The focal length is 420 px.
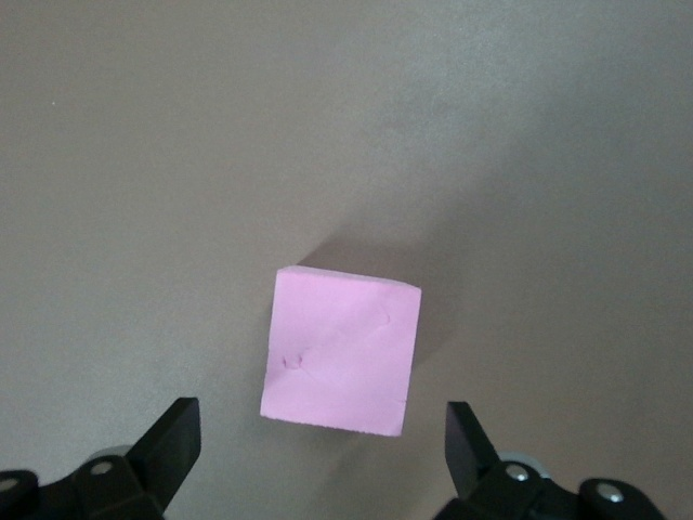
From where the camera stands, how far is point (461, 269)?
0.231 metres

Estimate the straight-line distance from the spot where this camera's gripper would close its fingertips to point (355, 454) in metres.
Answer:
0.085

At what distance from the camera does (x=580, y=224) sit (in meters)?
0.230

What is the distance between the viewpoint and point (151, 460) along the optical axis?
4.54 inches

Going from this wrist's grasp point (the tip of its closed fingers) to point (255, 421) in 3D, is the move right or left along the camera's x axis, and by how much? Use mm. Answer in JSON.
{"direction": "left", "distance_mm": 43}

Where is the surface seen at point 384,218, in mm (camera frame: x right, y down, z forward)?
(19, -25, 229)

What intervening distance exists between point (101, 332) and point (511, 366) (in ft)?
0.751

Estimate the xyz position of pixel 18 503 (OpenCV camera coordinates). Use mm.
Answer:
(-74, 53, 93)

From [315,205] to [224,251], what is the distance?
5.6 centimetres

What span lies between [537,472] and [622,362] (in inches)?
6.54

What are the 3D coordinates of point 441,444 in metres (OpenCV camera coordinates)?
(0.051, 0.101, 0.235)

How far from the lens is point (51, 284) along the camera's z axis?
0.229 metres

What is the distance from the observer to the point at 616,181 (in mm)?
229

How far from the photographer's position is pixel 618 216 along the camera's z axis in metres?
0.230

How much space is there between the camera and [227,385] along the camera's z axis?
233 millimetres

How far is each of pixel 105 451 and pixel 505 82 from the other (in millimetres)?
290

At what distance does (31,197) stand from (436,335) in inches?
9.24

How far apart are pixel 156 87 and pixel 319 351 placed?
170mm

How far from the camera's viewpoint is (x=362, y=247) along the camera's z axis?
23.0cm

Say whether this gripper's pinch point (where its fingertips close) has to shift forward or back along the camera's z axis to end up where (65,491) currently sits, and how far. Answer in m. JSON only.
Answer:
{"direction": "back", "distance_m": 0.063}

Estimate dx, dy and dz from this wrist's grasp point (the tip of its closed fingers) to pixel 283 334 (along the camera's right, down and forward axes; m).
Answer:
(-0.017, -0.034, 0.007)

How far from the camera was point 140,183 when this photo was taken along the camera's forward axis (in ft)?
0.748
